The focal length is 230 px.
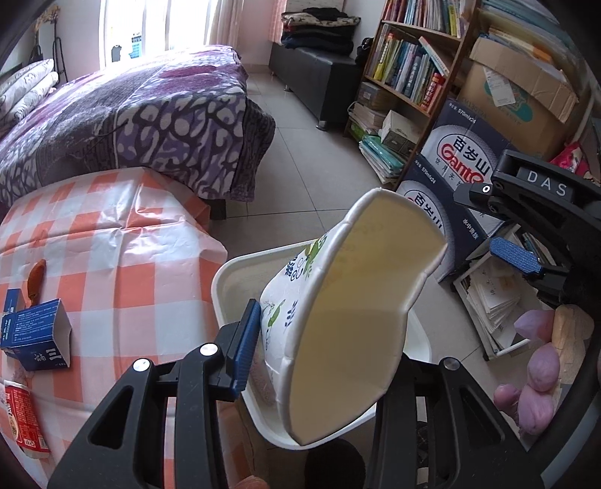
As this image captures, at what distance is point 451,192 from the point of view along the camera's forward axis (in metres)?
0.541

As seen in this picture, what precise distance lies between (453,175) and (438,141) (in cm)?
11.8

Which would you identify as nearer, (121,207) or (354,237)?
(354,237)

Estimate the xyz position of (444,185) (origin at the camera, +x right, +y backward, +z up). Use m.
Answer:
(0.439, -0.562, 0.188)

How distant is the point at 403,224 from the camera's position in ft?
0.231

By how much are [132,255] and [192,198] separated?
0.810 feet

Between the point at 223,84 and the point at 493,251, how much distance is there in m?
0.575

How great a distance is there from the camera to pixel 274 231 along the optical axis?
0.640 metres

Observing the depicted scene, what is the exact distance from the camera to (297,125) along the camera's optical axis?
1085mm

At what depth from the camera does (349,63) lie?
790 mm

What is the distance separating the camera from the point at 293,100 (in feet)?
4.404

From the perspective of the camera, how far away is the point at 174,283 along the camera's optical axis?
0.764ft

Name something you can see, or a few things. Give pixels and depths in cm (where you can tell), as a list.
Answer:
- white trash bin [233,271]: 26.2 cm
- purple bed [150,113]: 32.7 cm
- bookshelf [405,71]: 63.0 cm
- squashed white paper bowl [349,301]: 6.7 cm
- orange-checked tablecloth [124,286]: 21.4 cm
- red packet [22,421]

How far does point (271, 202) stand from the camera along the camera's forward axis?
0.708 metres

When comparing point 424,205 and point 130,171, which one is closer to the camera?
point 130,171

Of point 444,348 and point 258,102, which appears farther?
point 258,102

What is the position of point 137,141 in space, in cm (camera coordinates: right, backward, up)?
(-31.2, -34.0, 21.1)

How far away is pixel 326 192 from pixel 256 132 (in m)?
0.383
